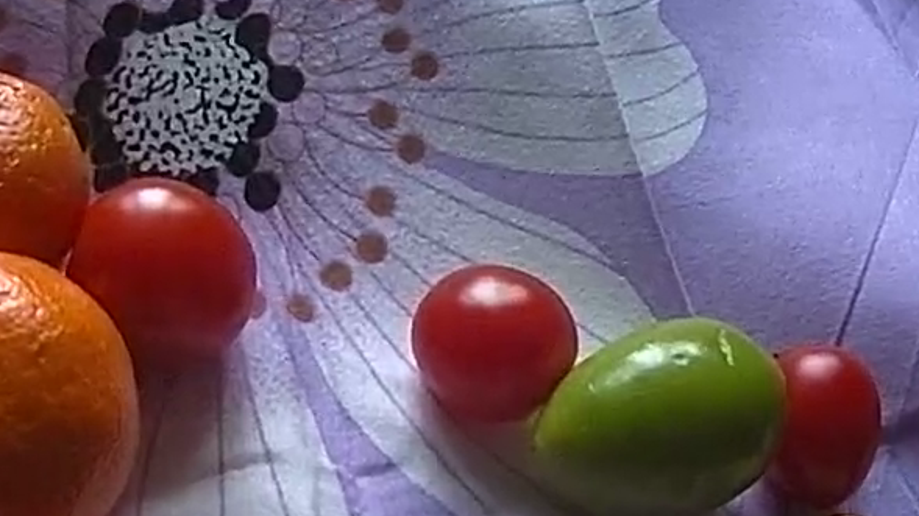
**Question:** The red tomato @ (x=490, y=334) stays put; if you carried the green tomato @ (x=663, y=426) there, would you move it right or left across the image?
**Answer:** left

**Question:** Looking at the picture, is the red tomato @ (x=490, y=334) down or up from the green tomato @ (x=663, y=426)? Just say which.
**Answer:** up

**Question:** Is the red tomato @ (x=490, y=334) narrower than 5 centimeters or not? (yes/no)
**Answer:** yes

